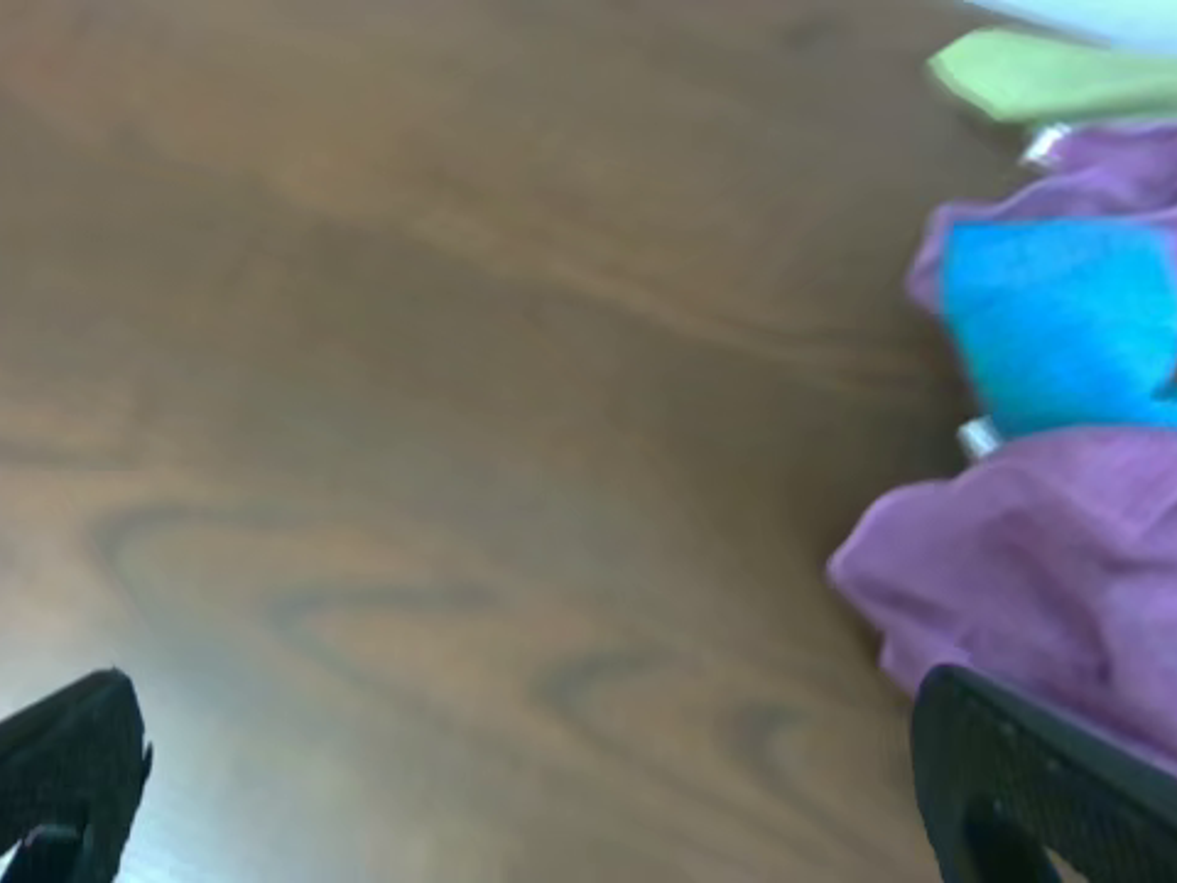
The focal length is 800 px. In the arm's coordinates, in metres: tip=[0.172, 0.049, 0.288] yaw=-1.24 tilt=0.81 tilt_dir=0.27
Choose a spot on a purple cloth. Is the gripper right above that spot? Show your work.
Purple cloth: pixel (1070, 572)
Going straight down, the gripper lands at: (474, 751)
Gap right in the picture ≈ 0.283 m
Gap up in the picture ≈ 0.080 m
Picture right, in the arm's axes = (cos(yaw), sin(yaw)) = (cos(-1.24), sin(-1.24)) = (0.325, -0.946)
Picture up, in the arm's axes = (-sin(yaw), cos(yaw)) = (0.946, 0.325)
Move = gap right × picture right + gap up × picture up = 0.283 × (0.325, -0.946) + 0.080 × (0.946, 0.325) = (0.168, -0.242) m
Goal = tip + move = (0.172, 0.049) + (0.168, -0.242) = (0.340, -0.193) m
Length of the move = √(0.168² + (-0.242)²) = 0.295 m
Lined up (within 0.02 m)? 0.295 ≥ 0.02, so no
